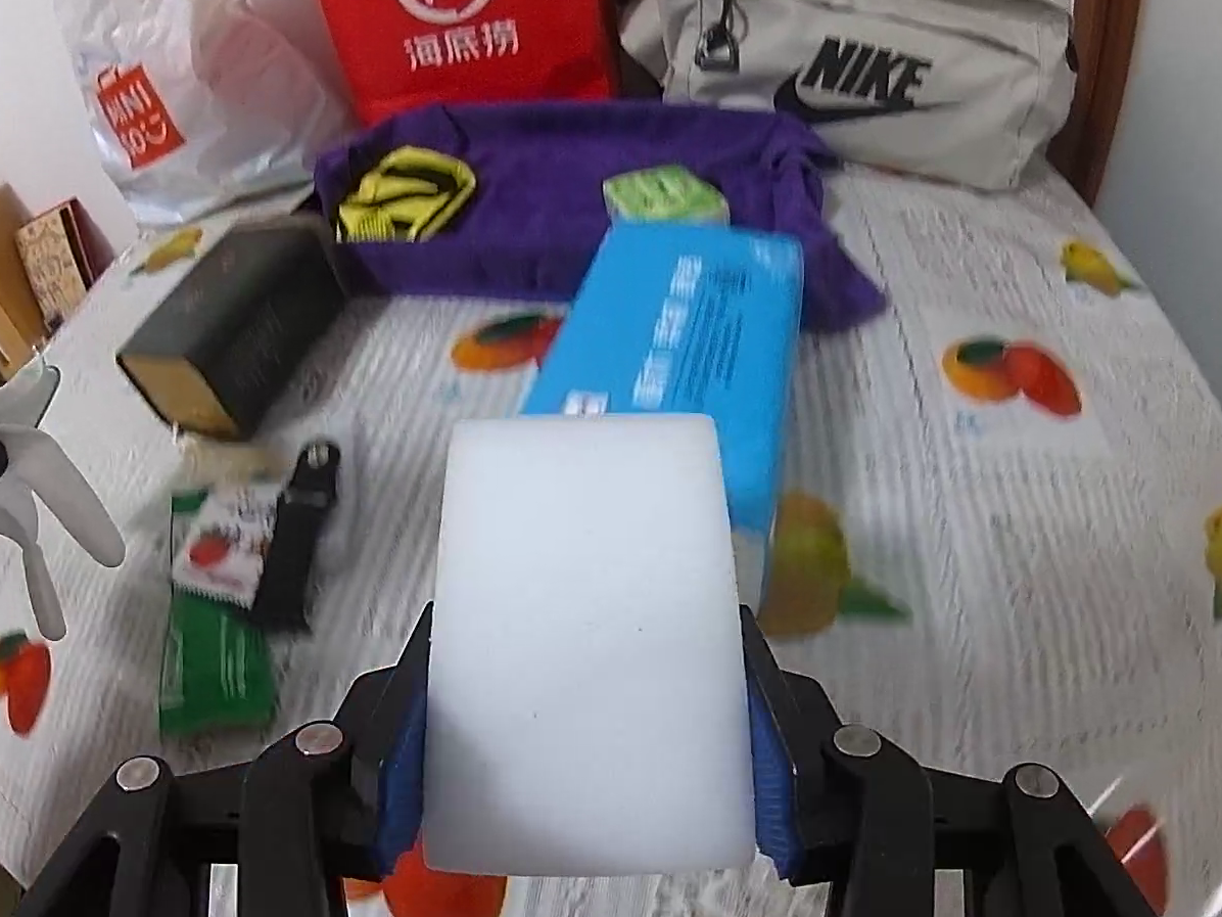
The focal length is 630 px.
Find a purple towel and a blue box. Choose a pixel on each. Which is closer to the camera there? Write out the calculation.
Purple towel: pixel (612, 139), depth ≈ 43.8 cm
Blue box: pixel (686, 319), depth ≈ 22.2 cm
Depths: 22.2 < 43.8
Answer: blue box
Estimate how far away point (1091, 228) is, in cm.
35.5
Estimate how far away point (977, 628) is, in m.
0.194
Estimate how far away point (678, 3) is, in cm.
37.9
